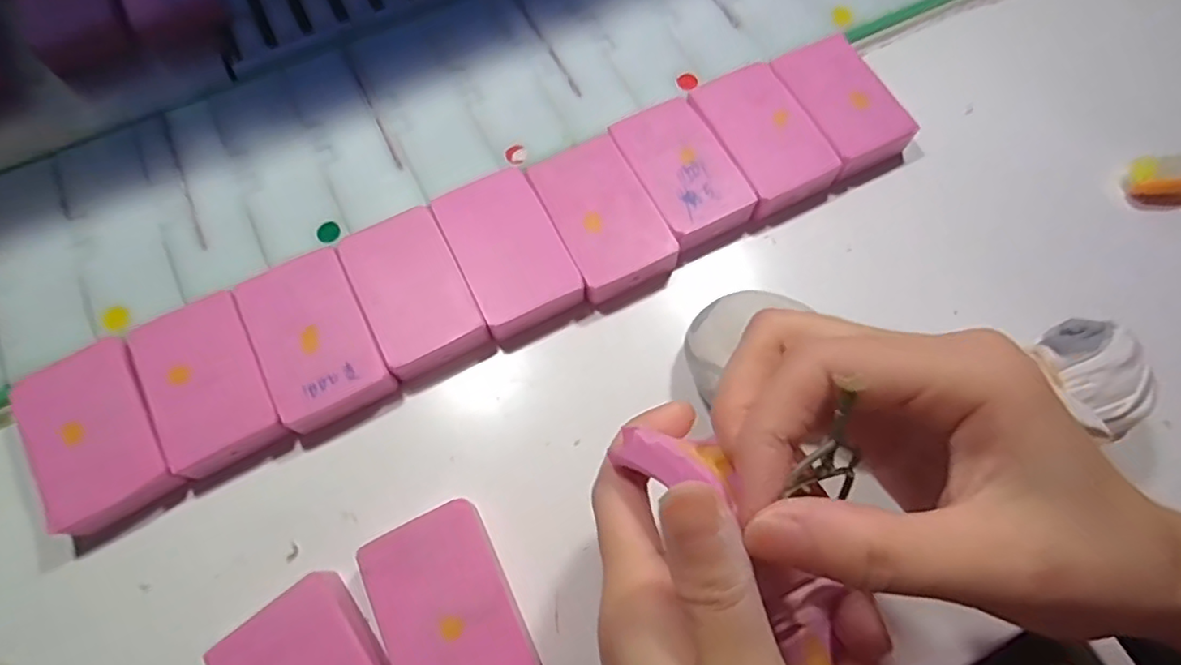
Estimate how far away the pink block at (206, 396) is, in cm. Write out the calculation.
Edge pixels: (170, 312), (232, 463)
Actual size ≈ 6.7 cm
Size in pixels = √((232 − 170)² + (463 − 312)²) = 163 px
Focal length ≈ 610 px
Distance = focal length × actual size / size in pixels = 610 × 6.7 / 163 = 25.1 cm
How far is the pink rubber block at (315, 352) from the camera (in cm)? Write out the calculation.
Edge pixels: (275, 267), (346, 415)
Actual size ≈ 6.9 cm
Size in pixels = √((346 − 275)² + (415 − 267)²) = 164 px
Distance = focal length × actual size / size in pixels = 610 × 6.9 / 164 = 25.7 cm
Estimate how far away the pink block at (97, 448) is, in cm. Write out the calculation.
Edge pixels: (55, 363), (121, 518)
Actual size ≈ 6.7 cm
Size in pixels = √((121 − 55)² + (518 − 363)²) = 168 px
Distance = focal length × actual size / size in pixels = 610 × 6.7 / 168 = 24.3 cm
